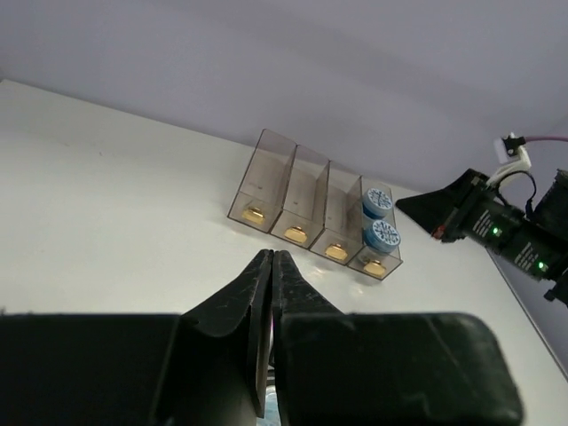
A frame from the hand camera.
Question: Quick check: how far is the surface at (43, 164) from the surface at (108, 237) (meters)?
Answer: I'd say 0.160 m.

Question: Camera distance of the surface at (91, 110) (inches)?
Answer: Looks like 24.9 in.

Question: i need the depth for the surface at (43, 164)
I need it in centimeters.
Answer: The surface at (43, 164) sits about 51.4 cm away.

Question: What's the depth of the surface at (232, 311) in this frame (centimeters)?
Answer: Looks like 8.1 cm.

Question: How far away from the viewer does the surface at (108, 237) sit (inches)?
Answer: Close to 19.0 in.

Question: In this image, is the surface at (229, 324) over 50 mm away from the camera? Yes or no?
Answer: yes

